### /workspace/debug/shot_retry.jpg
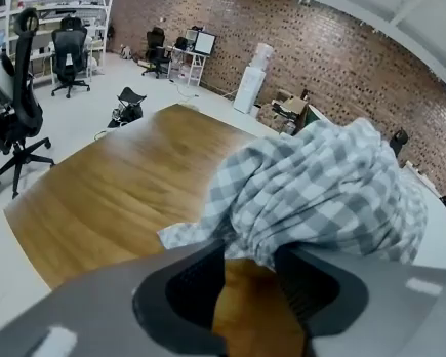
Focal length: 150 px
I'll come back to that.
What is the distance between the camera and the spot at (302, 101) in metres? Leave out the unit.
2.22
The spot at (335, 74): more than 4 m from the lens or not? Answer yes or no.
no
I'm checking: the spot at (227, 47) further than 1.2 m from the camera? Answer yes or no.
yes
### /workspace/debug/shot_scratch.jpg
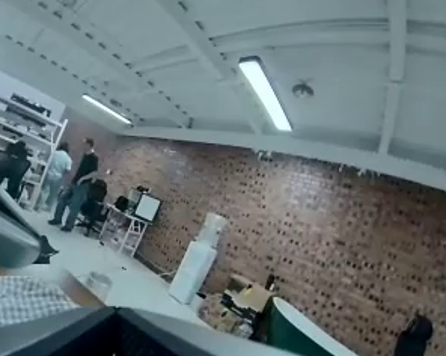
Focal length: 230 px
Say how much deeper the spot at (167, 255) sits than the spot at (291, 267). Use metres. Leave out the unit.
0.65
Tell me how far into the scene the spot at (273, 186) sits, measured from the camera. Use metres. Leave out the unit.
3.69
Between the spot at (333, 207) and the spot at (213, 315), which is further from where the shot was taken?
spot at (333, 207)
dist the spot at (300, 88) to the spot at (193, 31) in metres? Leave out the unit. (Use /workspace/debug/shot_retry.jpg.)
2.57
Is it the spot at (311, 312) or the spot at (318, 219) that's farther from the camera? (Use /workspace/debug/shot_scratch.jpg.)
spot at (318, 219)
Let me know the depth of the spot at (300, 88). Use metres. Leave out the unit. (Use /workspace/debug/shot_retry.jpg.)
2.41
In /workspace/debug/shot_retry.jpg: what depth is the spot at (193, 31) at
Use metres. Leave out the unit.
2.51
